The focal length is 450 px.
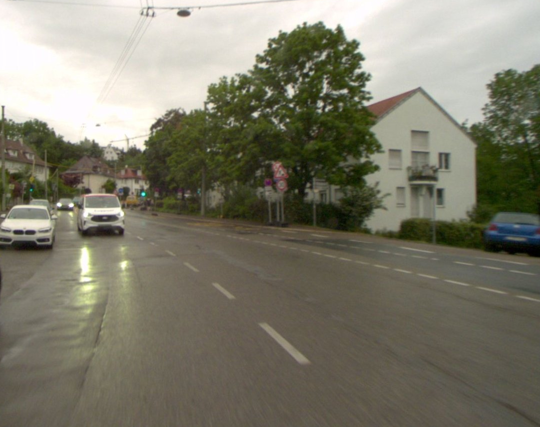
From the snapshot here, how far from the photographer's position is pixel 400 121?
35267 millimetres

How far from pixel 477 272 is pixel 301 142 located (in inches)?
709

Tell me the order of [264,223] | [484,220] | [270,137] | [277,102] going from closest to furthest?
[270,137], [277,102], [264,223], [484,220]

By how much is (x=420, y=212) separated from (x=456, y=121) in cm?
755

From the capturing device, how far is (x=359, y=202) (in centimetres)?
2768

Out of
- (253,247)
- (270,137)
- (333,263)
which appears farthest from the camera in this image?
(270,137)

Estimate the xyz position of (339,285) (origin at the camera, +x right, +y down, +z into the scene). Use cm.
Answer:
(122, 140, 930)

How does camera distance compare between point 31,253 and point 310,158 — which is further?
point 310,158

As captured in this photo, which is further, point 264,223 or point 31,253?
point 264,223

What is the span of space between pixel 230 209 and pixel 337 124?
1288 cm

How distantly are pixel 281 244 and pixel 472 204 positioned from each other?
25748 mm

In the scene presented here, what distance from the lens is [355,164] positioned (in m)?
34.3

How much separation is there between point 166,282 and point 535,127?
37.3 meters

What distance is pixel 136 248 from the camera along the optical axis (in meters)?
15.3

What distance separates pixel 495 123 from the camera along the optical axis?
4674 centimetres

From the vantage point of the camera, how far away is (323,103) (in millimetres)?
28682

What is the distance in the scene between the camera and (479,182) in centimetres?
3886

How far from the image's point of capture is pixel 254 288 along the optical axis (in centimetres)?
900

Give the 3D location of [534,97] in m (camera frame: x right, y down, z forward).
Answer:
(20.02, -9.19, 41.00)

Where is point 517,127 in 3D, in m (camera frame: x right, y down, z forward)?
(19.65, -7.20, 42.93)

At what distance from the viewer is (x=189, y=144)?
39.1 meters

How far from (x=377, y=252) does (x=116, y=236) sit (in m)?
11.2

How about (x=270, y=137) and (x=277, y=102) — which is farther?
(x=277, y=102)
